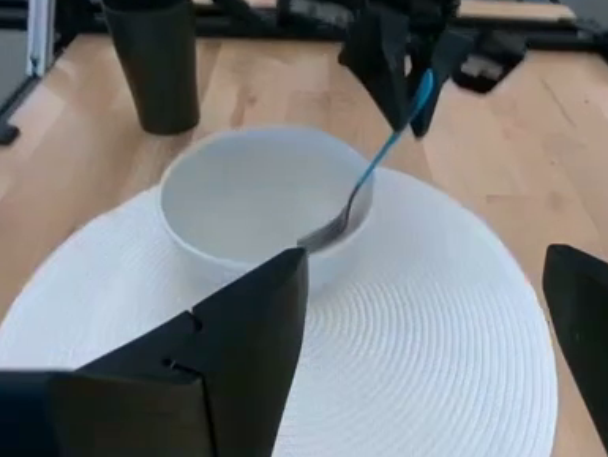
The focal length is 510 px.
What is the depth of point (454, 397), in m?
0.321
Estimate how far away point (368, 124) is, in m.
0.552
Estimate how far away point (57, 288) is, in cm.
35.7
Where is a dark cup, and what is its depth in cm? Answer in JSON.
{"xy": [157, 89], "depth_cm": 47.1}
